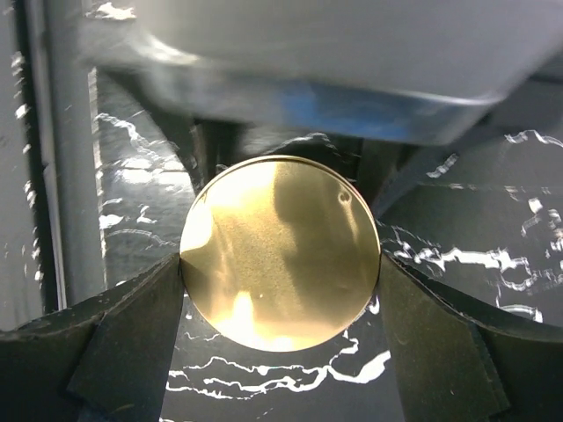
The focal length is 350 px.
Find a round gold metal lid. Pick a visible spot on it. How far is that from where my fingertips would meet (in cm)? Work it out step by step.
Where the fingertips would meet: pixel (280, 259), depth ≈ 14.9 cm
Round gold metal lid: pixel (280, 251), depth ≈ 13.8 cm
Forward = object depth − fingertip depth = 13.8 − 14.9 = -1.1 cm
Right of the fingertips ≈ 0.0 cm
Down from the fingertips ≈ -0.5 cm
Distance = √(forward² + right² + down²) = √((-1.1)² + 0.0² + (-0.5)²) = 1.2 cm
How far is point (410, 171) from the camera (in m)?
0.139
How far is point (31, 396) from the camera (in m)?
0.061
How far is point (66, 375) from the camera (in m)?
0.068
